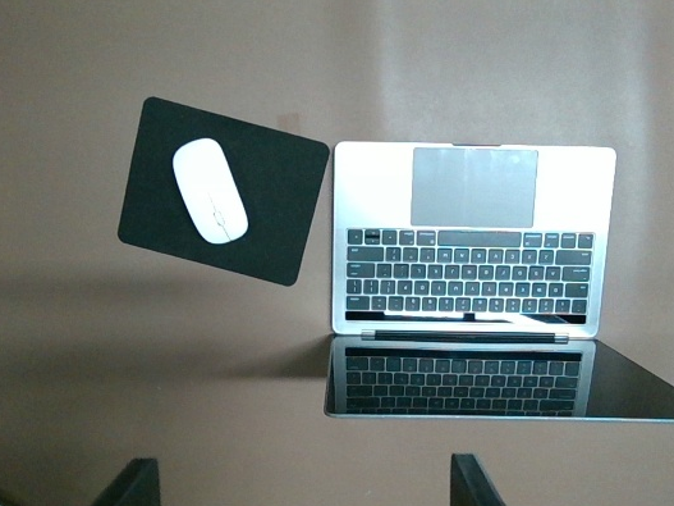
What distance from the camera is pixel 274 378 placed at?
22.43 inches

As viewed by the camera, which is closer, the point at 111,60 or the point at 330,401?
the point at 330,401

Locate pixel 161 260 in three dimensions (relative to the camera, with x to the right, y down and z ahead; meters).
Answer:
(-0.197, 0.009, 0.556)

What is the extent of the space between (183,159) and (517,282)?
386mm

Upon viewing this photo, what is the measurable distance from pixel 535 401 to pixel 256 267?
0.32 m

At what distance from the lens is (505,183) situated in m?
0.54

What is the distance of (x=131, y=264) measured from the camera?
0.56 metres

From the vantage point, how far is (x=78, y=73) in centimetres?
53.5

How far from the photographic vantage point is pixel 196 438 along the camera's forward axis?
579 mm

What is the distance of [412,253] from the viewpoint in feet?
1.79

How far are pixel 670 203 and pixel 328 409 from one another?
1.466ft

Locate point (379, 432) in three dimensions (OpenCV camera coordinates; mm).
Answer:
(50, 212, 576)

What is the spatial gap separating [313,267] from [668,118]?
413 millimetres

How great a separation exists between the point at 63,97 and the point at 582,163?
0.56 m

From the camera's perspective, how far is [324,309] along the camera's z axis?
560mm

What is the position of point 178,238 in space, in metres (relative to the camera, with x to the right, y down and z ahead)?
(-0.176, -0.015, 0.552)

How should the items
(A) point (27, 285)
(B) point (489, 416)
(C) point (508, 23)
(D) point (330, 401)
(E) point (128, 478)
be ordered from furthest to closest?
(A) point (27, 285) → (C) point (508, 23) → (D) point (330, 401) → (B) point (489, 416) → (E) point (128, 478)

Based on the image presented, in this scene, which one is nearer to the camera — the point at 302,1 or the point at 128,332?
the point at 302,1

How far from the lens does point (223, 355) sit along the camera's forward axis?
1.861ft

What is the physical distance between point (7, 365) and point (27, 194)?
203 millimetres

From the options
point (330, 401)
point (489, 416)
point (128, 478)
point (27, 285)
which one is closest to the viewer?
point (128, 478)

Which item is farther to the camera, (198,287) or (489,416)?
(198,287)

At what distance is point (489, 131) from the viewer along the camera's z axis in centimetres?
53.7
